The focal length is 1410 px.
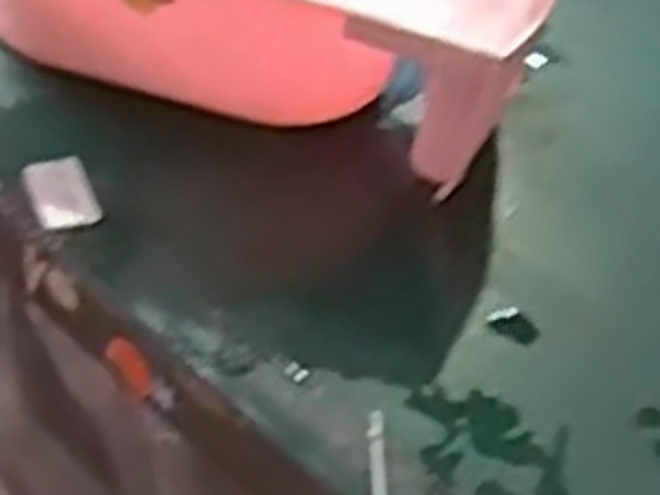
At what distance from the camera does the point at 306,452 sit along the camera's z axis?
0.558 m

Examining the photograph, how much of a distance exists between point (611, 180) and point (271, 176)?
174mm

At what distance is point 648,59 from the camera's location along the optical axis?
79.5 centimetres

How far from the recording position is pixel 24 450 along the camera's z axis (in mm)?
1340

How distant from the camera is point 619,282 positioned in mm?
665

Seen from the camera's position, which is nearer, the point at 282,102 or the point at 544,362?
the point at 544,362

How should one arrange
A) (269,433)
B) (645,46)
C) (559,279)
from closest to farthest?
(269,433) < (559,279) < (645,46)

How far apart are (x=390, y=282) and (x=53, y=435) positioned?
0.757 m

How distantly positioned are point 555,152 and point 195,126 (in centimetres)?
18.4

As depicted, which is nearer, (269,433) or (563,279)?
(269,433)

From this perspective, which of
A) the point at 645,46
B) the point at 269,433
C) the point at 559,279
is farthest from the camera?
the point at 645,46

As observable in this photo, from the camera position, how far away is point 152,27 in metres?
0.650

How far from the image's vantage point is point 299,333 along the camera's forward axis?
60.9 centimetres

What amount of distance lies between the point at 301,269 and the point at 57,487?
775 mm

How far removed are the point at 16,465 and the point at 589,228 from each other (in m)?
0.816

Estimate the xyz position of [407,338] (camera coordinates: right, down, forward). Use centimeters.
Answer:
(3.3, 3.9, 61.3)

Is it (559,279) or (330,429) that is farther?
(559,279)

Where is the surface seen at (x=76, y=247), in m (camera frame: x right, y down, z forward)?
(-0.114, 0.000, 0.631)

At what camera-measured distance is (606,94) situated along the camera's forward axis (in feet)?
2.537

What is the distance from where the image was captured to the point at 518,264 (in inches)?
25.88

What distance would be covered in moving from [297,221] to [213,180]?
4.5cm

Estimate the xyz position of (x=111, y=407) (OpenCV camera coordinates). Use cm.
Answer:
(-18.8, 13.8, 120.8)

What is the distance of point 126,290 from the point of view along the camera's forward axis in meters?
0.608
